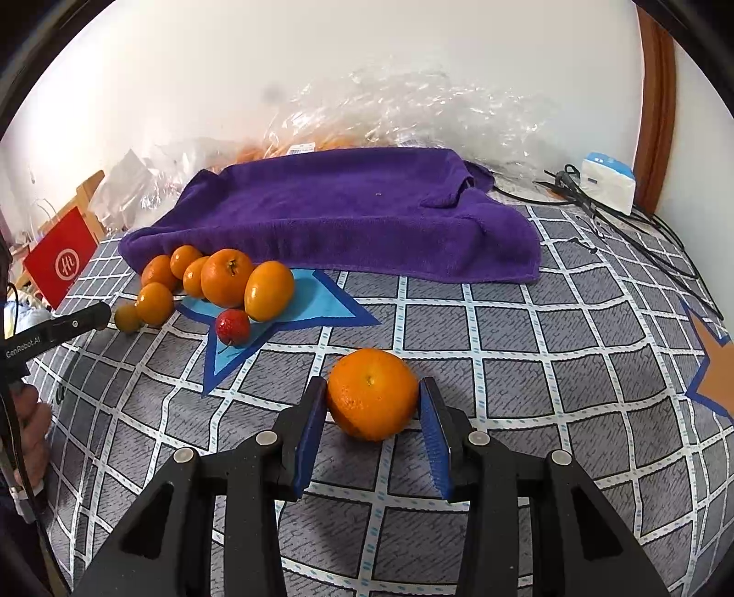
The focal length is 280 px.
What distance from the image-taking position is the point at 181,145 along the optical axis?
349mm

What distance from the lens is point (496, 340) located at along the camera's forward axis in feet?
0.486

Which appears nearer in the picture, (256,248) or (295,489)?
(295,489)

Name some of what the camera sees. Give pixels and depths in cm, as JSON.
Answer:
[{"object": "orange", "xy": [371, 393], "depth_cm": 10.2}, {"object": "checked cloth", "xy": [527, 395], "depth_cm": 12.3}]

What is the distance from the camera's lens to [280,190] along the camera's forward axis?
31.9cm

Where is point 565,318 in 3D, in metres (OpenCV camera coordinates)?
(0.125, 0.004, 0.152)

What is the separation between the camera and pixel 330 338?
16.2 cm

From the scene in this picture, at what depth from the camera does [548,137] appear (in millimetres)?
357

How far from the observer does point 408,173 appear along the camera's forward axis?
1.023 ft

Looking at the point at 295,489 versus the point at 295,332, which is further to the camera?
the point at 295,332

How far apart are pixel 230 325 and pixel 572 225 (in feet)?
0.998

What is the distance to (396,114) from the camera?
359mm

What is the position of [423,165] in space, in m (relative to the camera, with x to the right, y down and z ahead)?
(0.062, -0.179, 0.307)

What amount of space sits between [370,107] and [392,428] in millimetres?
457

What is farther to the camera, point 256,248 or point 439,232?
point 256,248

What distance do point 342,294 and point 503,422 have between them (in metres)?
0.125

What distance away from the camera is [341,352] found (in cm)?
15.4

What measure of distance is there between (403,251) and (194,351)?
156 mm
